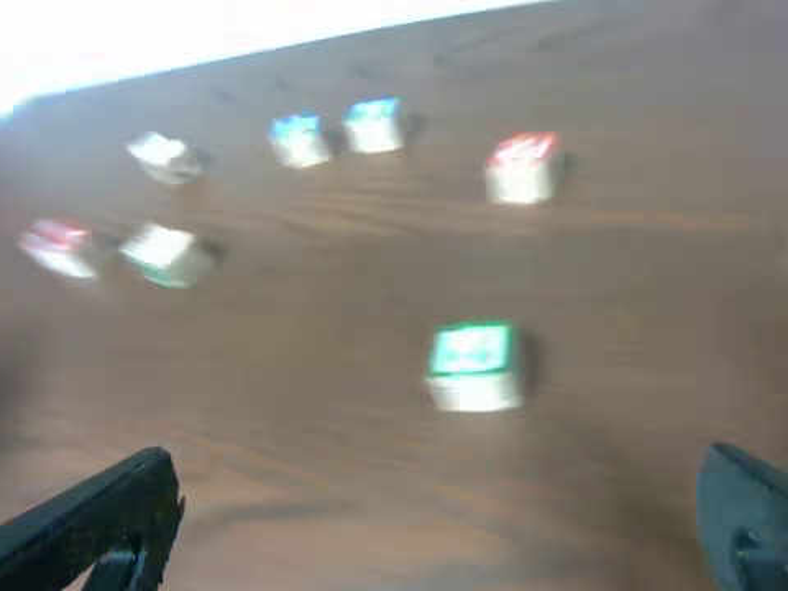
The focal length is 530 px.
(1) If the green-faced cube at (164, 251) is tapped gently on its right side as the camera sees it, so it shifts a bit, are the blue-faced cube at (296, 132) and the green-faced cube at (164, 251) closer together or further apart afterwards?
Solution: further apart
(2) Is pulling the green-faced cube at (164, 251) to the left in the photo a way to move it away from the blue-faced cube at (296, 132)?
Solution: yes
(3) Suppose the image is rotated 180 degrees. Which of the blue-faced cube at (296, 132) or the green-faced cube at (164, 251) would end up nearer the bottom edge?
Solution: the blue-faced cube
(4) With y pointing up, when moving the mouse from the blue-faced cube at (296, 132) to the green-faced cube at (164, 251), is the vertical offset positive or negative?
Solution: negative
